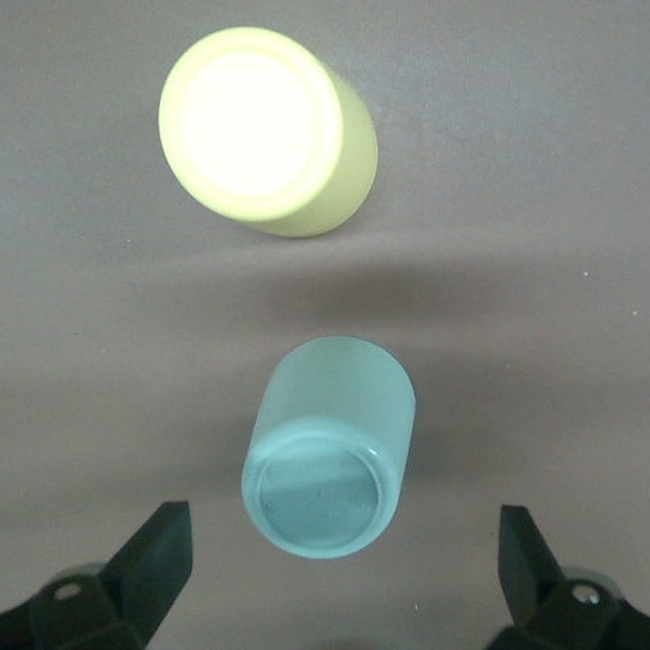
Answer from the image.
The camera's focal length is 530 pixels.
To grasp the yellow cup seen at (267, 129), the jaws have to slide left.
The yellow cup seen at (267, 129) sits 15.7 cm from the camera.
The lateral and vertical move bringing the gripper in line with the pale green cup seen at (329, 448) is 0.8 cm to the left and 1.6 cm up.
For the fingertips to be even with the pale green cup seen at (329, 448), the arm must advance 1.8 cm.
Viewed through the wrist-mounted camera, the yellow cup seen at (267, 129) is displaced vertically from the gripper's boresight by 11.9 cm up.
